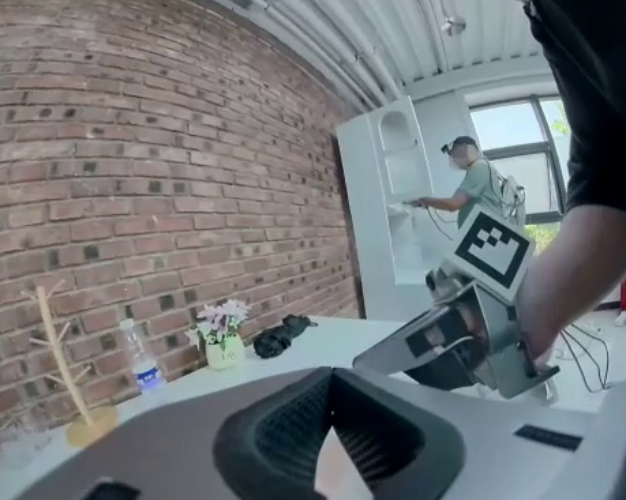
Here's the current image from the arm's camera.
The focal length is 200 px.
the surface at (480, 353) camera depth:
5 inches
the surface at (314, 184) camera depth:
48 inches
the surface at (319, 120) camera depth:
55 inches
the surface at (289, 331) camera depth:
27 inches
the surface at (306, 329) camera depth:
31 inches
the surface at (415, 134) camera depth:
42 inches
